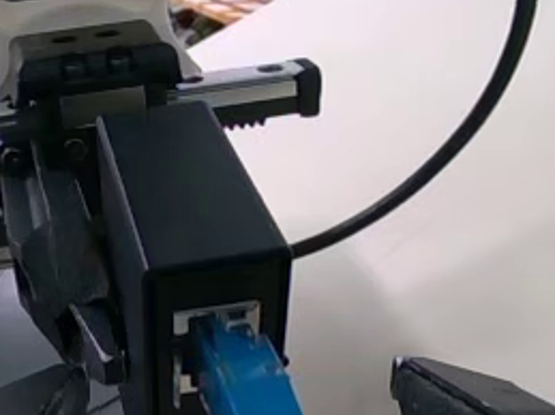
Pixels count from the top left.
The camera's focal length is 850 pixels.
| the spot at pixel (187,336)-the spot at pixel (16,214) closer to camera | the spot at pixel (187,336) |
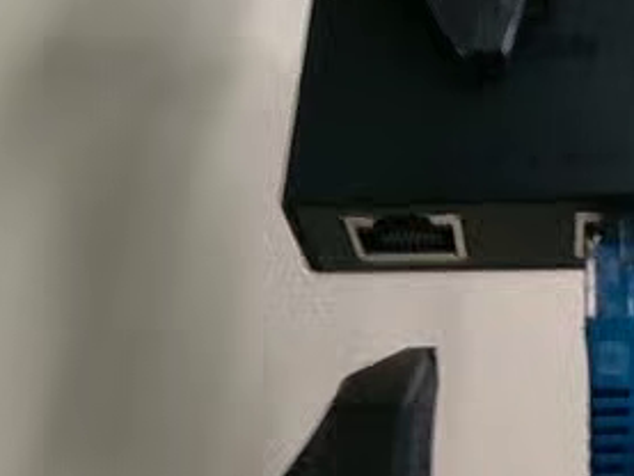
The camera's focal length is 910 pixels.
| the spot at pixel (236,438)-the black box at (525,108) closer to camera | the black box at (525,108) |
